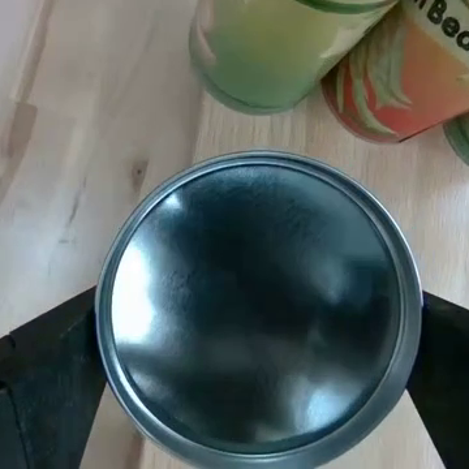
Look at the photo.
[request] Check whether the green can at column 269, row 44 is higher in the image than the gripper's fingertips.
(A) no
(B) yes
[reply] B
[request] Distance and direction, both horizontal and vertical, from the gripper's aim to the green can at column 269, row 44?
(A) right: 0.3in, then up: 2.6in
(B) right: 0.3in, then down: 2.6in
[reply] A
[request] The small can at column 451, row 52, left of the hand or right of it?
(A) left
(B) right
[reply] B
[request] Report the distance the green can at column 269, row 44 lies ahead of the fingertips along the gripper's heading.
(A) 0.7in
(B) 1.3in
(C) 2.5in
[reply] C
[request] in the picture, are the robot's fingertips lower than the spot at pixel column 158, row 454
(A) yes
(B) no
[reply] B
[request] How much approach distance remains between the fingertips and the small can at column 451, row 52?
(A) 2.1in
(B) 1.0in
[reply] A
